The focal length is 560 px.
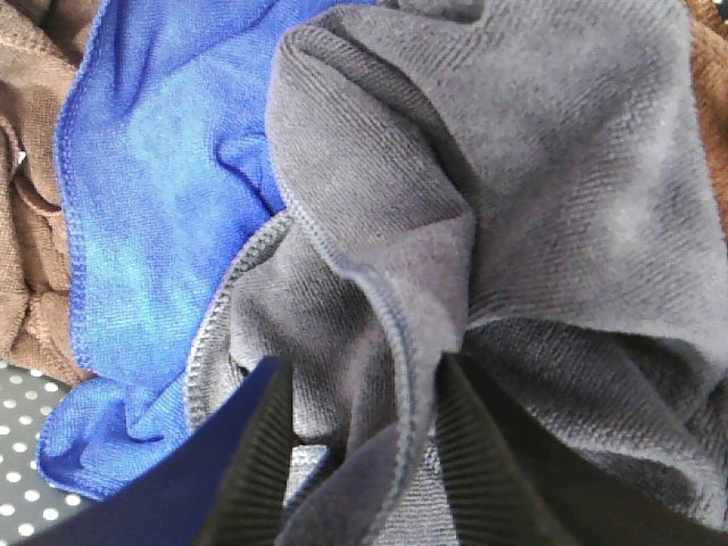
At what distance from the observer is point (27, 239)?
22.9 cm

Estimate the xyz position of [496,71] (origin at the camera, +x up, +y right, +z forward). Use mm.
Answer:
(38, 29, 122)

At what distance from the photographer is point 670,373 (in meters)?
0.142

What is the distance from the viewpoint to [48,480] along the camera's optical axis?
0.205 meters

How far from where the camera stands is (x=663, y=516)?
2.52 inches

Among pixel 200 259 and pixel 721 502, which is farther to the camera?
pixel 200 259

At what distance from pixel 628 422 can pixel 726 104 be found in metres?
0.073

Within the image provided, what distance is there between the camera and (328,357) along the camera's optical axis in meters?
0.188

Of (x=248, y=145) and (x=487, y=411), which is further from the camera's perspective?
(x=248, y=145)

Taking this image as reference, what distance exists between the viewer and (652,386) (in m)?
0.140

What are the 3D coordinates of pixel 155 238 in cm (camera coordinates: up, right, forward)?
(0.4, -7.8, 21.4)

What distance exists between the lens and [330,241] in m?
0.171

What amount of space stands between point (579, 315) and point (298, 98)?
0.095 metres

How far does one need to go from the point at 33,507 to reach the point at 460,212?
181mm

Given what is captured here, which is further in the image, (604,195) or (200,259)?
(200,259)

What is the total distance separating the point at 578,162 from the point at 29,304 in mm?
222

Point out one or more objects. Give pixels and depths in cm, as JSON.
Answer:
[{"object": "dark grey towel", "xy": [546, 193], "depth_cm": 12.7}, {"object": "brown towel", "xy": [29, 228], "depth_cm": 22.8}, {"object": "blue towel", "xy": [160, 205], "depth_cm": 21.2}]

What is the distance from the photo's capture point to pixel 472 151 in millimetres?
145
